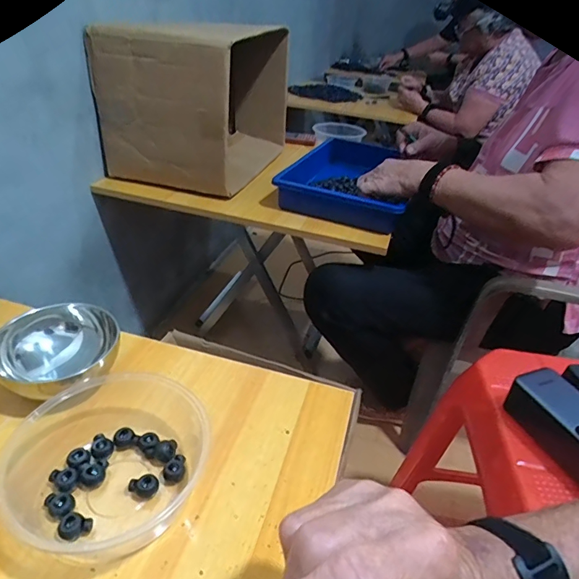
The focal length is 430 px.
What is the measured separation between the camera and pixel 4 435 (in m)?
0.37

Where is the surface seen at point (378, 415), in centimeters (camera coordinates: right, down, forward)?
(21.5, 30.2, 102.7)

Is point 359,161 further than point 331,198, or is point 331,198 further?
point 359,161

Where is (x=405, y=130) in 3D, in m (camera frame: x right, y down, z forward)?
(0.236, -0.324, 0.872)

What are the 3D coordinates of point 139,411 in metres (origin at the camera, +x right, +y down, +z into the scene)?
(-0.143, 0.117, 0.408)

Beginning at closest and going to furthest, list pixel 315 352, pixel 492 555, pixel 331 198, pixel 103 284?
pixel 492 555, pixel 331 198, pixel 103 284, pixel 315 352

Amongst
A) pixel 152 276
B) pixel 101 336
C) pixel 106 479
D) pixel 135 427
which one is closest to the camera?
pixel 106 479

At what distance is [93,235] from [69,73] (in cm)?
30.3

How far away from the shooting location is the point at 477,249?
776 millimetres

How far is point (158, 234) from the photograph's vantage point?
1.33 metres

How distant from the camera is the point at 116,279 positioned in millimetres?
1000

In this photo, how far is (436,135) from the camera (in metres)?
0.85

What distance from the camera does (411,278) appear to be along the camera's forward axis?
77.3cm

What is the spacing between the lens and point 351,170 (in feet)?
3.50

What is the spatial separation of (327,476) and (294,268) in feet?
3.25

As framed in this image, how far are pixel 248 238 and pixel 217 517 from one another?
728mm

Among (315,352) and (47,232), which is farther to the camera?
(315,352)

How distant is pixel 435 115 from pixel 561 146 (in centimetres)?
110.0

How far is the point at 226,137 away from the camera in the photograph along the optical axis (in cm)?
75.8

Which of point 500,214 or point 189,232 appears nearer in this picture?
point 500,214

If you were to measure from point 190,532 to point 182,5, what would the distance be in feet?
3.65

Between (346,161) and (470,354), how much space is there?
548 millimetres

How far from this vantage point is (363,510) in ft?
0.62
